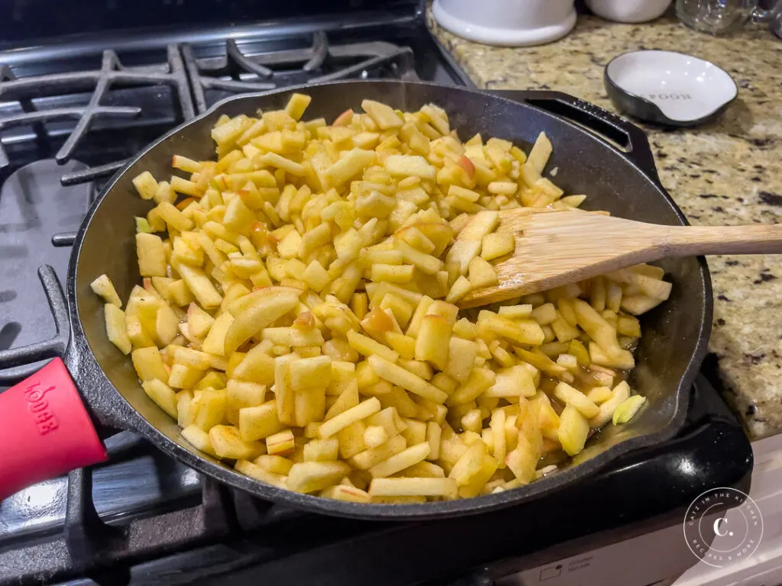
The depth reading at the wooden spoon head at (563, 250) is 46cm.
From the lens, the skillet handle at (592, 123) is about 53cm away.
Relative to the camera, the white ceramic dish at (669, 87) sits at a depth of 64cm.
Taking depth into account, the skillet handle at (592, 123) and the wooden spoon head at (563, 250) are 12cm apart.
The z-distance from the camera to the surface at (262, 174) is 49cm.
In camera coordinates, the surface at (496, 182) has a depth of 51cm.
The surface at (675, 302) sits 46cm from the camera.
